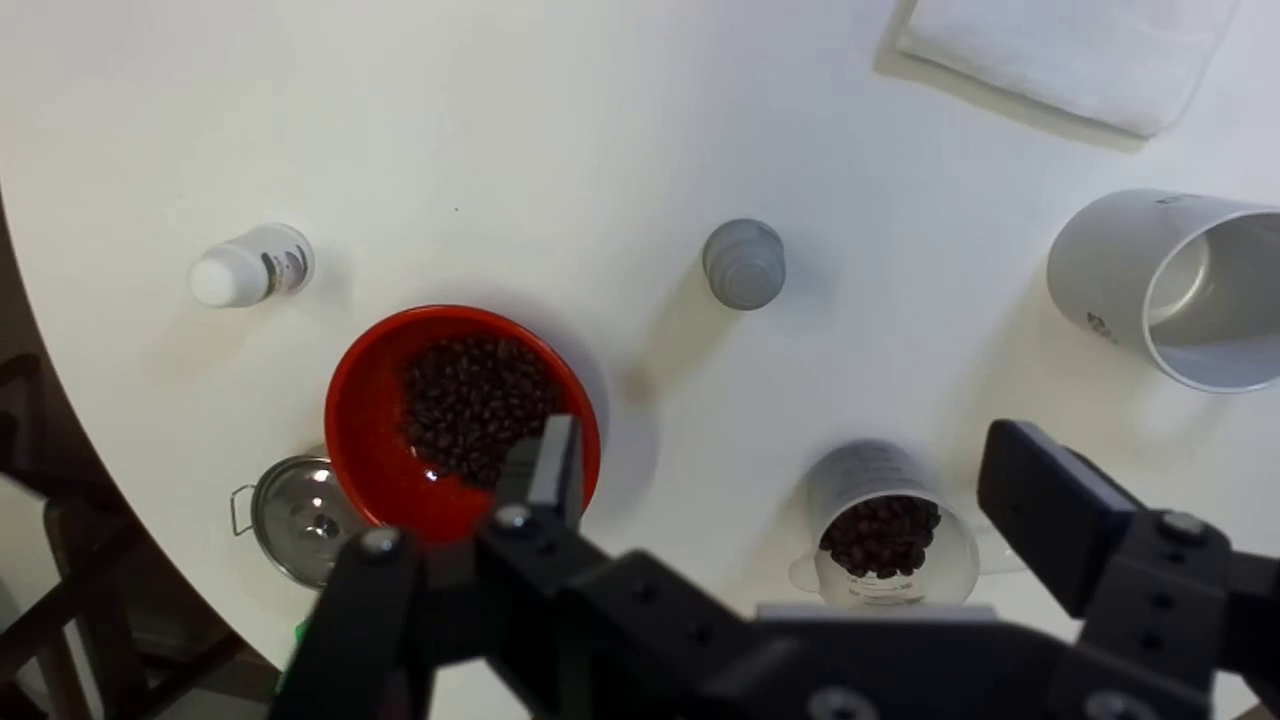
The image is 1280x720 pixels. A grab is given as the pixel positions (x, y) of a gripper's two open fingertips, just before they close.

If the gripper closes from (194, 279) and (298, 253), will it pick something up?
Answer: Yes

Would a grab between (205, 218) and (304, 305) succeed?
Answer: Yes

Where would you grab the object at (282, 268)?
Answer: [[200, 219], [296, 320]]

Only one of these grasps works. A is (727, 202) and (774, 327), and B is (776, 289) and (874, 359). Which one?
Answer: A

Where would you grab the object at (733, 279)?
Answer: [[691, 264], [803, 264]]

